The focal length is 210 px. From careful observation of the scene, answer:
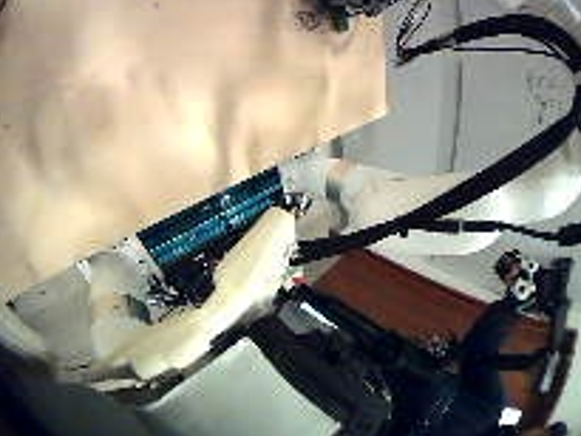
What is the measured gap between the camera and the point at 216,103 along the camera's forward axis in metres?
0.301

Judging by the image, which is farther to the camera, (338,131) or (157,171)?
(338,131)

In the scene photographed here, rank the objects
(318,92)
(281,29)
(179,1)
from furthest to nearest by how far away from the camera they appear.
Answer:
(318,92) > (281,29) > (179,1)

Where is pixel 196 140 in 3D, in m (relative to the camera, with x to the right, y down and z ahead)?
(-0.150, -0.113, 0.312)

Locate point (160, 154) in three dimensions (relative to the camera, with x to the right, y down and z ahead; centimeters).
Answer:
(-19.7, -8.2, 28.8)

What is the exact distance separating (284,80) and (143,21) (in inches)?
10.52

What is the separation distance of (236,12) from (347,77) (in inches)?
12.63

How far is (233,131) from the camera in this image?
342 millimetres

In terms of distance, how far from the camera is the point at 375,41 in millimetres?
453

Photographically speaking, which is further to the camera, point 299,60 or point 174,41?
point 299,60

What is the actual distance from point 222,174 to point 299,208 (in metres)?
0.225

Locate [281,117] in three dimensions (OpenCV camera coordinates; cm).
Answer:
(-2.0, -19.2, 38.6)

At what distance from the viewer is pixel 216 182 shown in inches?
14.40

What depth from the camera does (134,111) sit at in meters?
0.237

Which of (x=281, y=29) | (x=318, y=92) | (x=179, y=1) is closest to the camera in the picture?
(x=179, y=1)

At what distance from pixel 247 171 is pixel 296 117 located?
0.149 metres

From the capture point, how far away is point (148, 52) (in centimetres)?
20.5

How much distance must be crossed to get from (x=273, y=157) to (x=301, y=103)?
0.422 feet

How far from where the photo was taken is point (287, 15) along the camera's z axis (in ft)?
0.930

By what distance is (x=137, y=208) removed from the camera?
11.82 inches

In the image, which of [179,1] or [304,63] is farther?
[304,63]

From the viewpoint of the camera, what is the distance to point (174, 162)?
1.004ft

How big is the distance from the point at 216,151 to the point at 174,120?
0.087 m
